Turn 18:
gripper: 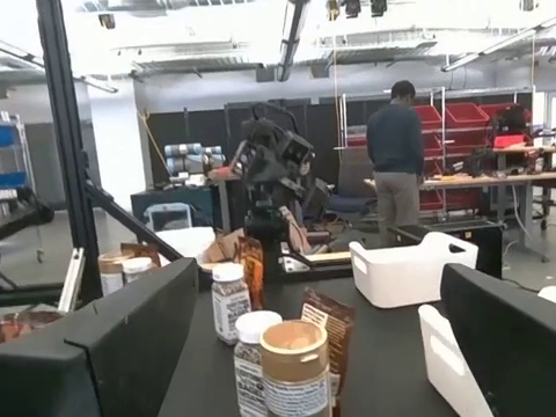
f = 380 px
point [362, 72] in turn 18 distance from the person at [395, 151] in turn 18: 275 cm
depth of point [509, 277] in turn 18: 288 cm
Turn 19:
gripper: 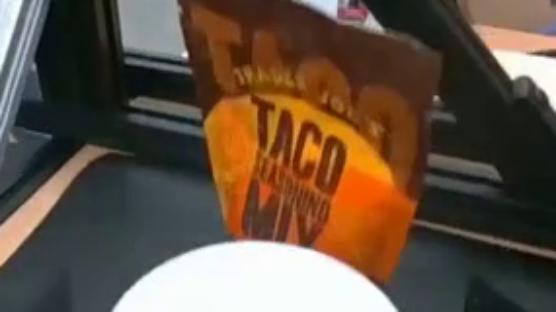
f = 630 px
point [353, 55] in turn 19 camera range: 14 cm
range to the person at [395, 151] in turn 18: 252 cm
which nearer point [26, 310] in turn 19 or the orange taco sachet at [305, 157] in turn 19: point [26, 310] in turn 19
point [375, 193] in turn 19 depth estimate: 17 cm
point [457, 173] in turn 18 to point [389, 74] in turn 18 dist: 191 cm
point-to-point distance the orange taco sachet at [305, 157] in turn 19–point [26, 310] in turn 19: 11 cm
